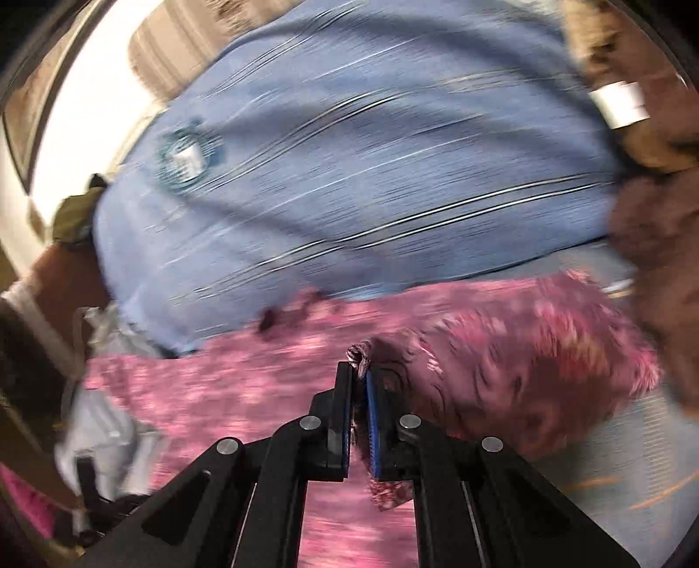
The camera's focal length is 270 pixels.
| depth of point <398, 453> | 6.4 cm |
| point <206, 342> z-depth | 49.2 cm |
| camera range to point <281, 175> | 32.2 cm |
